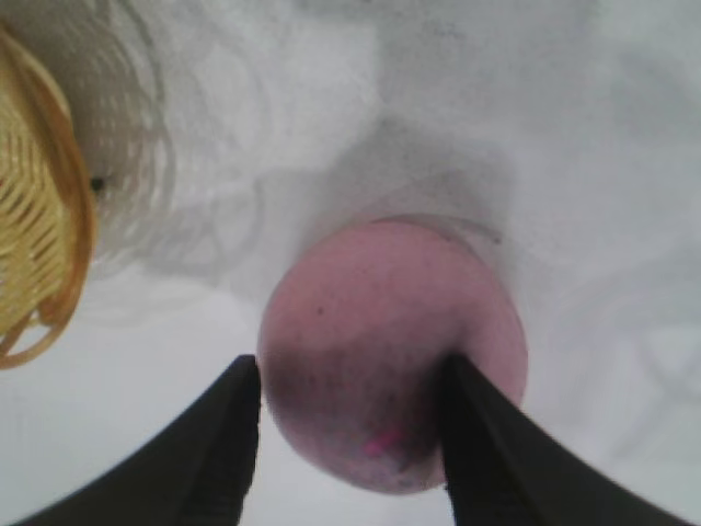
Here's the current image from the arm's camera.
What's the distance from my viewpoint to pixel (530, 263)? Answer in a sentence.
Pixel (530, 263) is at a depth of 15.3 centimeters.

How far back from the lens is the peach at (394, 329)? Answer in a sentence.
From the viewpoint of this photo, the peach at (394, 329) is 11.6 centimeters away.

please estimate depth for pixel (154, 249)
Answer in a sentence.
Relative to the camera, pixel (154, 249) sits at a depth of 16.7 centimeters.

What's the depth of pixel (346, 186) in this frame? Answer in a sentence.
The range from the camera to pixel (346, 186) is 15.2 centimeters.

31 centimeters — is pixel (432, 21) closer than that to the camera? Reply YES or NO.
YES.

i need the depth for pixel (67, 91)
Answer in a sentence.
The depth of pixel (67, 91) is 14.4 centimeters.

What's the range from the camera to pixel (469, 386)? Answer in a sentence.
The distance from the camera to pixel (469, 386) is 10.6 centimeters.

